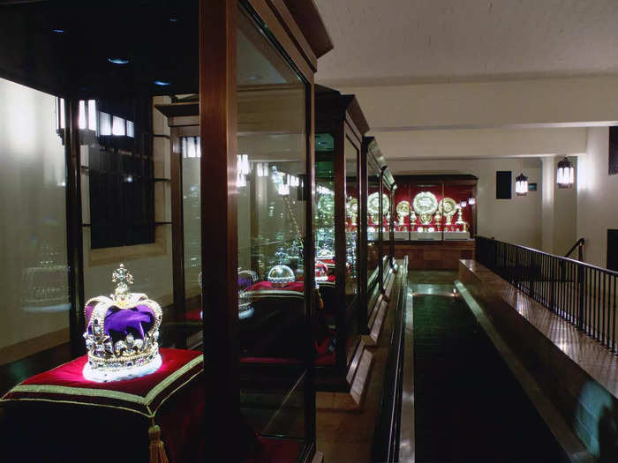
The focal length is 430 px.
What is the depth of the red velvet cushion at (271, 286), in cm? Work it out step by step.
Endpoints: (252, 285), (303, 286)
True span ≈ 29.6 cm
Span in pixels = √((303 - 252)² + (286 - 285)²) = 51 px
Distance = focal length · true span / span in pixels = 430 · 29.6 / 51 = 249.6 cm
